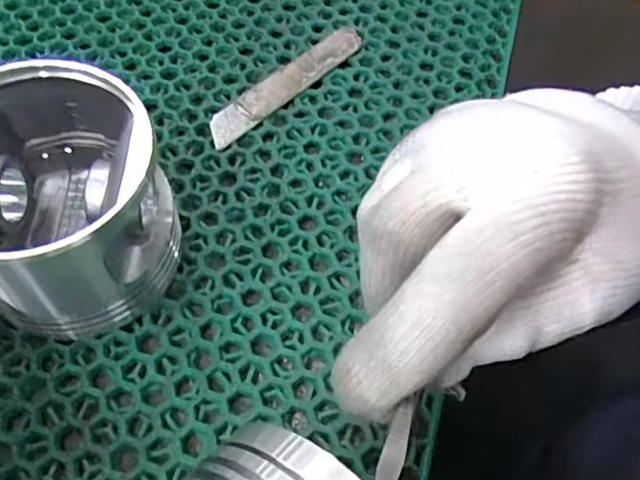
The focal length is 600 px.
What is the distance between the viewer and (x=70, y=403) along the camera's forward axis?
8.46 inches

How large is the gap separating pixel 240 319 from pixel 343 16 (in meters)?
0.186

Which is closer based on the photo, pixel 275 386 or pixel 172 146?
pixel 275 386

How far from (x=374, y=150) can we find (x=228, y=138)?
6.9 centimetres

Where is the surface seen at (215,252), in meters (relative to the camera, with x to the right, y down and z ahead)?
(-0.044, 0.005, 0.252)

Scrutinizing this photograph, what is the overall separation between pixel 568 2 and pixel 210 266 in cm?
25.1

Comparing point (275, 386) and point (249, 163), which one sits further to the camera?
point (249, 163)

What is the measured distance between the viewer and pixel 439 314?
0.139 m

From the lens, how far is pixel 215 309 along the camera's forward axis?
0.793ft

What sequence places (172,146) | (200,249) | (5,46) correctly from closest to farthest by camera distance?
(200,249), (172,146), (5,46)

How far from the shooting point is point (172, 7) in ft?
1.080

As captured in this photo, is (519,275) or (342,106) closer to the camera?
(519,275)

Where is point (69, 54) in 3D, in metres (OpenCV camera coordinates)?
(-0.131, -0.097, 0.312)

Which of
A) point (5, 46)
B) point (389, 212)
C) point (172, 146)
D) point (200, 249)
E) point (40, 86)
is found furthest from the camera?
point (5, 46)

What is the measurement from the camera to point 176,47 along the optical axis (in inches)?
12.35

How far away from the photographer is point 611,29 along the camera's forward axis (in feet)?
1.115

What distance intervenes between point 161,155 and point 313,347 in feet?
0.388

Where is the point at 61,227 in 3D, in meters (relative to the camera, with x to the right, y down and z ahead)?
(-0.105, -0.005, 0.242)

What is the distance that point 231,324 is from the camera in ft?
0.767

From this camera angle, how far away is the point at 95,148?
0.245 metres

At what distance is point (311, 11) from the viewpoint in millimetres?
333

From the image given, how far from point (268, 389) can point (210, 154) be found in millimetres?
115
